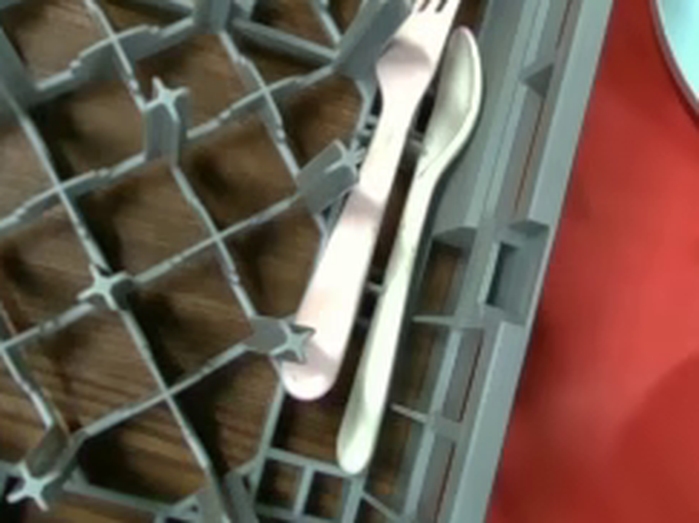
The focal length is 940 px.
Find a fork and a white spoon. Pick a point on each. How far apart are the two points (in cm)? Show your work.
Fork: pixel (349, 251), depth ≈ 31.5 cm
White spoon: pixel (458, 84), depth ≈ 34.1 cm
Difference in the image plane ≈ 7.0 cm
Depth difference = 34.1 − 31.5 = 2.6 cm
Straight-line distance = √(difference in the image plane² + depth difference²) = √(7.0² + 2.6²) = 7.5 cm
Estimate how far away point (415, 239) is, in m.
0.328
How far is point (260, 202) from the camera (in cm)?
34.3
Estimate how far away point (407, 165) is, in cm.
34.4
